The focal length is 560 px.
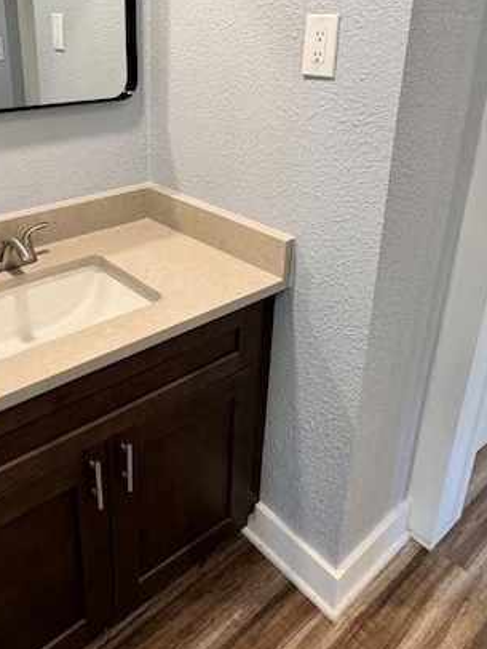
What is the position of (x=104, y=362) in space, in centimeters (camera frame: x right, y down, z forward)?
(-27, 6, 108)

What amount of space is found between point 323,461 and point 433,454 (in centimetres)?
37

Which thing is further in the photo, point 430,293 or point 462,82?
point 430,293

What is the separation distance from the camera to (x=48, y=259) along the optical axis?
1416mm

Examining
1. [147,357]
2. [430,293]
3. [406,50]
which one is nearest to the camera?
[406,50]

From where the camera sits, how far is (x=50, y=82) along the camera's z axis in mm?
1307

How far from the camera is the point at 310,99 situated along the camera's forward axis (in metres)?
1.16

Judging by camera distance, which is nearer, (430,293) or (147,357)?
(147,357)

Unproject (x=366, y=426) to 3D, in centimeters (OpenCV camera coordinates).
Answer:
(27, 22, 146)

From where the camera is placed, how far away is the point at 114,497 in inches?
50.7

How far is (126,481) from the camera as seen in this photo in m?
1.29

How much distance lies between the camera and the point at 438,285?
4.71 ft

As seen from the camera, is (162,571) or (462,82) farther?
(162,571)

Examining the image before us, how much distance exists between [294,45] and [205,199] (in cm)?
50

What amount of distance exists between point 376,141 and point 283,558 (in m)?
1.20

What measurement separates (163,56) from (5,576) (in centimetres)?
127

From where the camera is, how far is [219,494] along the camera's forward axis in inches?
63.2

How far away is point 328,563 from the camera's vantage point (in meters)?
1.66

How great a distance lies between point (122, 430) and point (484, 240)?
3.14ft

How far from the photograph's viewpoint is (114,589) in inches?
55.8

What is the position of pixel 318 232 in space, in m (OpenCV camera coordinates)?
(0.16, -0.21, 1.28)

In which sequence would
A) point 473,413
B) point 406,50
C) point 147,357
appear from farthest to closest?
point 473,413 → point 147,357 → point 406,50

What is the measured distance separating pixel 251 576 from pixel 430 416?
0.66m
